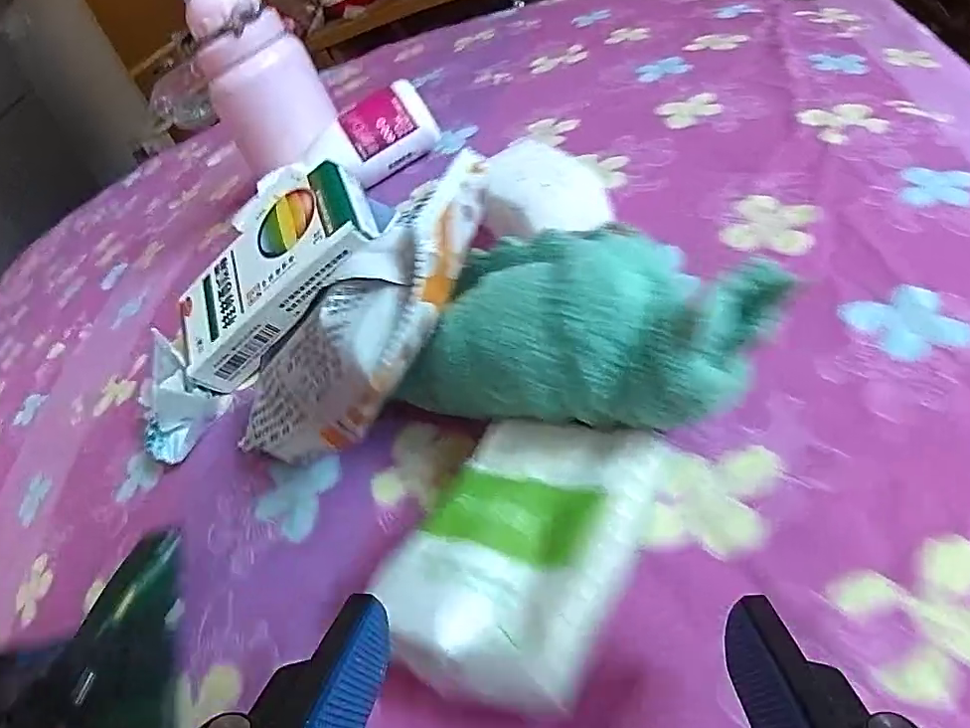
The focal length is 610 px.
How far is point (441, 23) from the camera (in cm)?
115.0
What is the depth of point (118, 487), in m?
0.25
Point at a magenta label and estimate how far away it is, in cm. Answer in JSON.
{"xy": [379, 118], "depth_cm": 30.3}
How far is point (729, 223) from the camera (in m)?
0.23
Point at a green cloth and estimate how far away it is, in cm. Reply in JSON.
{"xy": [593, 330], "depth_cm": 14.5}
